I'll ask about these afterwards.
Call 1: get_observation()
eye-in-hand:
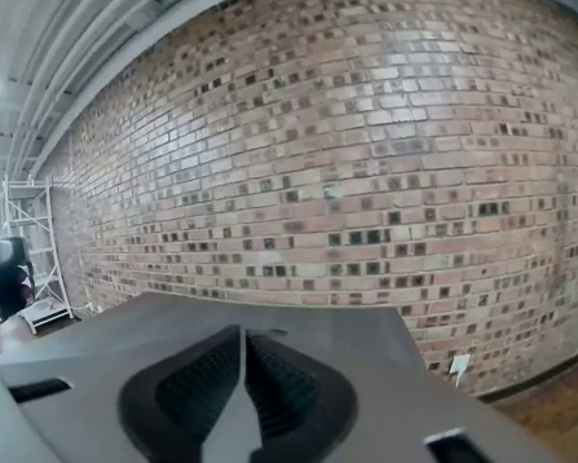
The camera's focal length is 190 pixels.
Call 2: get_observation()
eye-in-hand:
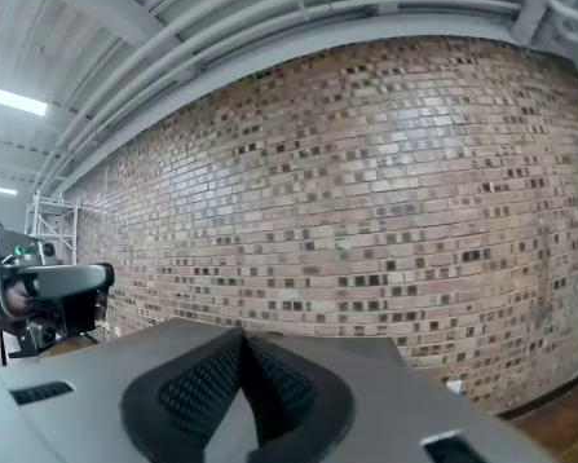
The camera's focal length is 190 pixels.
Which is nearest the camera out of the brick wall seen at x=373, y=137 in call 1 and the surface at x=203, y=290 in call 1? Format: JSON {"result": "brick wall seen at x=373, y=137 in call 1"}
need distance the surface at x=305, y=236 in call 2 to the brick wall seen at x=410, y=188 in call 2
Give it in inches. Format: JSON {"result_in": 22.0}
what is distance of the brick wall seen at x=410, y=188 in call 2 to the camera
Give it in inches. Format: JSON {"result_in": 34.9}
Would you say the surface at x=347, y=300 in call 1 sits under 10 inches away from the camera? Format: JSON {"result": false}
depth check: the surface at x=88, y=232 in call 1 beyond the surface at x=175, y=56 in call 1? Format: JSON {"result": true}
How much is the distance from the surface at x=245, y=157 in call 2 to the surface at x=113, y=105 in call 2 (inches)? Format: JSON {"result_in": 58.1}
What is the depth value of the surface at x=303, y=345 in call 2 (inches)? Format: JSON {"result_in": 30.2}
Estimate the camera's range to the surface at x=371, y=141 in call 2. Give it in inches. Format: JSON {"result_in": 36.9}
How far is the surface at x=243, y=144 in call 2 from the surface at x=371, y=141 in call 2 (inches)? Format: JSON {"result_in": 28.5}
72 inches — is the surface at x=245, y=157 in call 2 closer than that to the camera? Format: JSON {"result": true}
